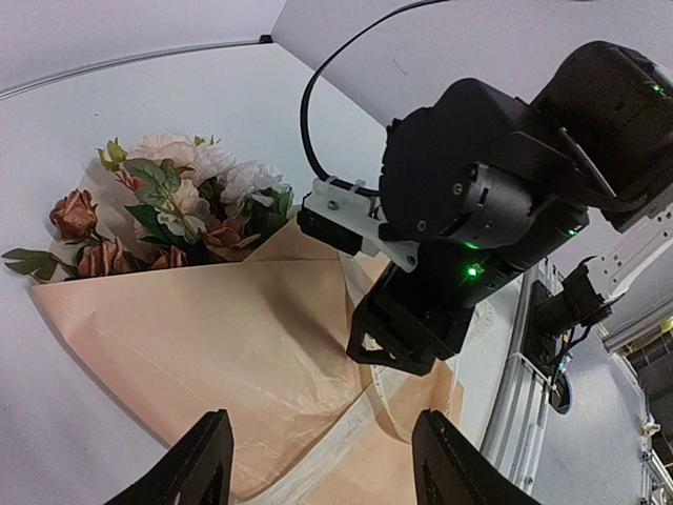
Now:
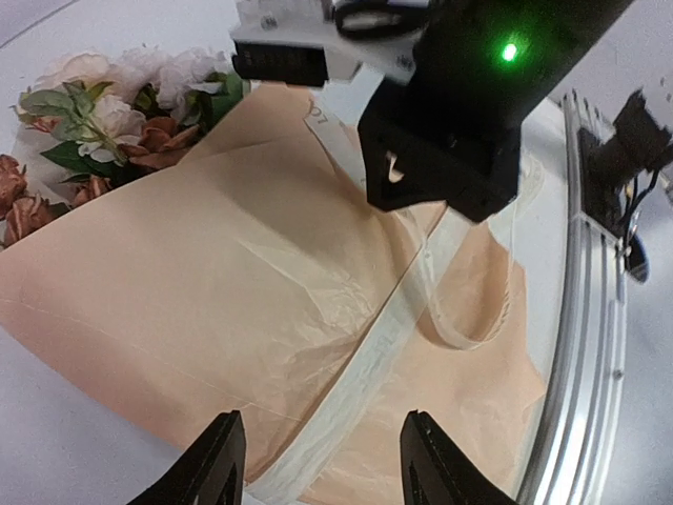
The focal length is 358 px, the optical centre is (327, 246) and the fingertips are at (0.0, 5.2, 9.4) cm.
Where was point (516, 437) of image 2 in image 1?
out of view
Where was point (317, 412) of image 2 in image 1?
[304, 458]
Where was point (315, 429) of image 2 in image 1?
[302, 470]
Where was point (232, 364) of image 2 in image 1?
[251, 413]
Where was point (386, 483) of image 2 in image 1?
out of view
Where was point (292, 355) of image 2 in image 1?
[292, 415]
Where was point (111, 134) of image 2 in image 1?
[183, 212]
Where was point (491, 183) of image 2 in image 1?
[445, 344]
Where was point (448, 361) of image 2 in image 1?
[396, 445]
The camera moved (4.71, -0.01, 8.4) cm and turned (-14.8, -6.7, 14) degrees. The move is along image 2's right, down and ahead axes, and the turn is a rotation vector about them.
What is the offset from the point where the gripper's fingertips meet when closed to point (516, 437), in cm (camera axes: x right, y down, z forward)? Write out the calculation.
Same point in image 1: out of view, so can't triangulate
Estimated depth: about 19.0 cm
Right of the camera: about 12.4 cm
Down from the camera: about 12.6 cm
From the fingertips = (right, down, depth) - fingertips = (12.4, 12.6, 19.0) - (0.0, 5.2, 9.4) = (12.4, 7.4, 9.6) cm
Is that point where the fingertips would close? no
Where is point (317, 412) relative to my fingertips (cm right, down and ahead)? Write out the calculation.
Same point in image 1: (304, 458)
Lens distortion: too large to triangulate
Estimated depth: about 17.3 cm
Right of the camera: about -0.5 cm
Down from the camera: about 8.7 cm
From the fingertips = (right, down, depth) - fingertips = (-0.5, 8.7, 17.3) - (0.0, 5.2, 9.4) = (-0.5, 3.5, 7.9) cm
Is that point where the fingertips would close? no
